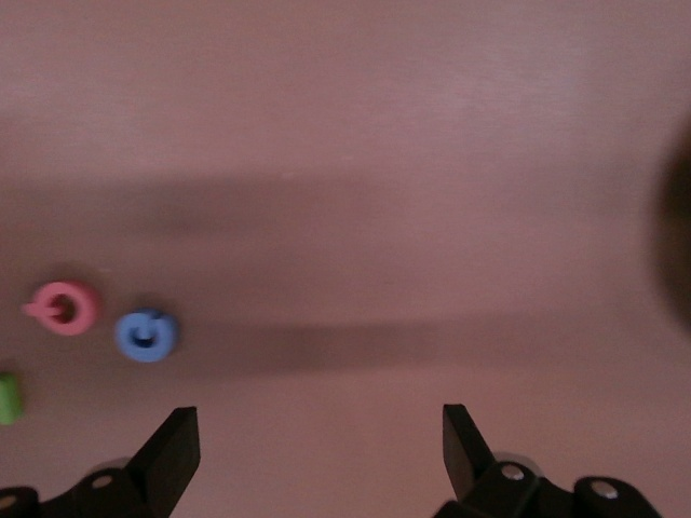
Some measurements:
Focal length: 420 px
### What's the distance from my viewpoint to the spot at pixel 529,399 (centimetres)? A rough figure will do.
about 25 cm

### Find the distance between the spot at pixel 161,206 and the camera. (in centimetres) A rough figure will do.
about 23 cm

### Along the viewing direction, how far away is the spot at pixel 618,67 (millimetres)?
about 206 mm

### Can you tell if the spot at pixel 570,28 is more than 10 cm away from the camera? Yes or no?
yes

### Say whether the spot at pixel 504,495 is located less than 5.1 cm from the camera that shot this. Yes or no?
no

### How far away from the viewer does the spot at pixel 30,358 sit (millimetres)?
about 253 mm

